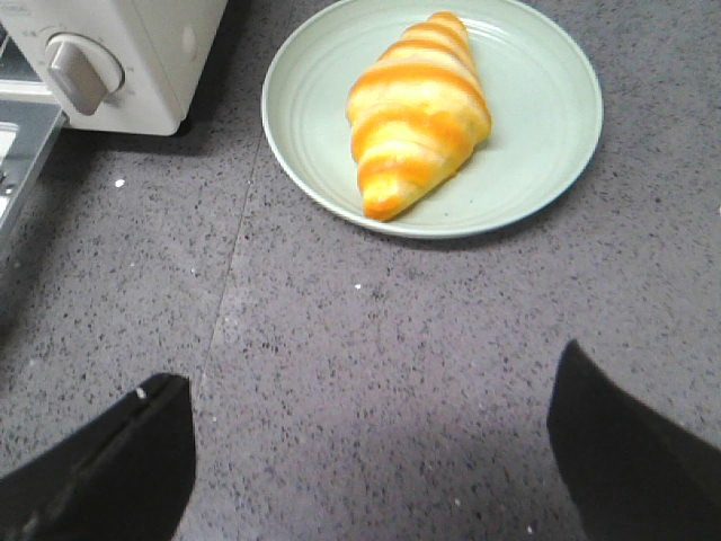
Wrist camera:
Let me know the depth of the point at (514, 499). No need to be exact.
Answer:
about 24 centimeters
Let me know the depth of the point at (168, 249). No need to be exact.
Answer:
about 31 centimeters
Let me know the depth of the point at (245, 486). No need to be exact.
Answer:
about 25 centimeters
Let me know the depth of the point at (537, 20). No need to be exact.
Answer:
about 35 centimeters
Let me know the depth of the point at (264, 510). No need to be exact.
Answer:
about 25 centimeters
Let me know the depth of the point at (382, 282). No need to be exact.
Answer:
about 30 centimeters
